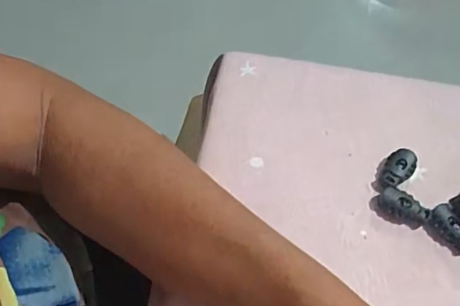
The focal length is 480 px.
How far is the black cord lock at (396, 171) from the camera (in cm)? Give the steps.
Opposite edges: (376, 182), (416, 155)
Actual size ≈ 3.0 cm
Size in pixels = √((416 − 376)² + (182 − 155)²) = 48 px
Depth = focal length × actual size / size in pixels = 480 × 3.0 / 48 = 30.0 cm
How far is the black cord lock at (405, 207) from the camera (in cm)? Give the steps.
Opposite edges: (378, 194), (426, 222)
Actual size ≈ 3.3 cm
Size in pixels = √((426 − 378)² + (222 − 194)²) = 56 px
Depth = focal length × actual size / size in pixels = 480 × 3.3 / 56 = 28.3 cm
